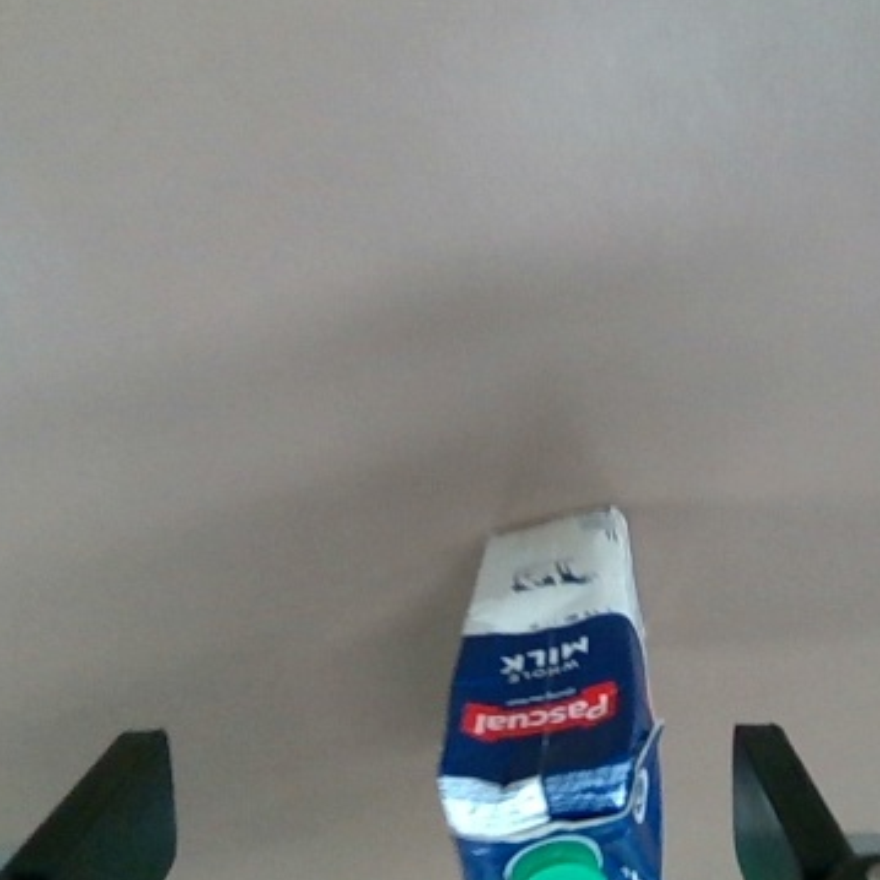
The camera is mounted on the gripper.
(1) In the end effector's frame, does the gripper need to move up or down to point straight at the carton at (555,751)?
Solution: Down.
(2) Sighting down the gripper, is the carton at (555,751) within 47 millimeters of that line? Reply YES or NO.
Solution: NO.
